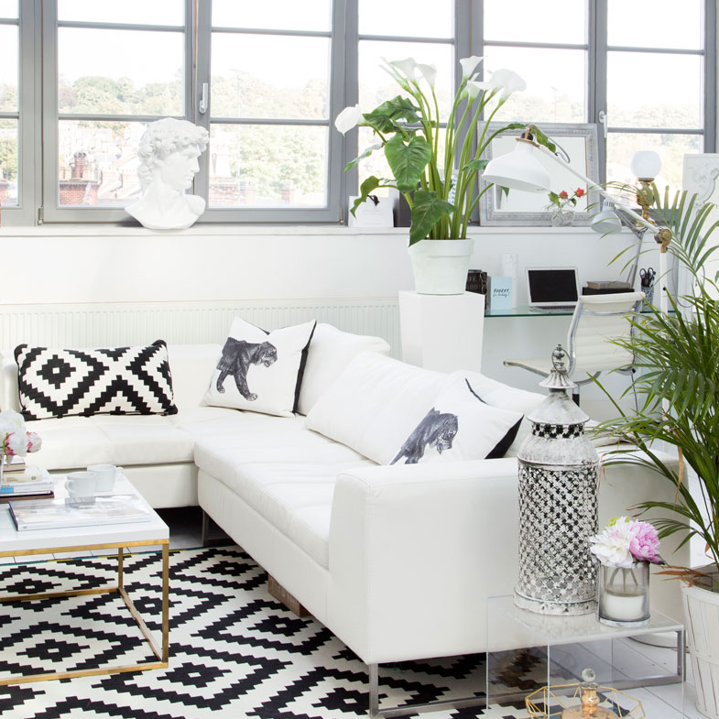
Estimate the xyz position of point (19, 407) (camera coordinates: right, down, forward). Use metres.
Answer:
(-1.42, 0.20, 4.89)

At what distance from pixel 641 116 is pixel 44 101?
3.25 metres

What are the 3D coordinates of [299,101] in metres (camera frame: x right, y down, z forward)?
(-0.31, -1.33, 5.95)

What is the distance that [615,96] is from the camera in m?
6.46

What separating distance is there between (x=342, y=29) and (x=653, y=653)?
3966 mm

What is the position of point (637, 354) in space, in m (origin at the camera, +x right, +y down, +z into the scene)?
(0.71, -0.01, 2.93)

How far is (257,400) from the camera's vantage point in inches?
197

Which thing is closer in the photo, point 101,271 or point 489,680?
point 489,680

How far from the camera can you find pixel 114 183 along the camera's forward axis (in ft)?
18.9

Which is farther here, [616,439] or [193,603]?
[193,603]

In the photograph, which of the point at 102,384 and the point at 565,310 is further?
the point at 565,310

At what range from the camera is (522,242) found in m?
6.19

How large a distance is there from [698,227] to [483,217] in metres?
2.91

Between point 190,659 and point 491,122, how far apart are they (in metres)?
3.73

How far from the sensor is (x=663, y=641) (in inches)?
111

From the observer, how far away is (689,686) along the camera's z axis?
10.3 ft

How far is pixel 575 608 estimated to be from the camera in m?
2.77

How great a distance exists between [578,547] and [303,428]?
2.10 metres

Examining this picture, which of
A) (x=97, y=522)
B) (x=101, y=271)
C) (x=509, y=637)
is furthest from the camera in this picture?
(x=101, y=271)

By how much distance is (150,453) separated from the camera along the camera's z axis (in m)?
4.53

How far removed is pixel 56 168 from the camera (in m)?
5.65

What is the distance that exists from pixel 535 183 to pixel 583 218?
2.97 metres

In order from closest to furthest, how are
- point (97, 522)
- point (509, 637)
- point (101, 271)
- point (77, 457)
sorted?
point (509, 637), point (97, 522), point (77, 457), point (101, 271)
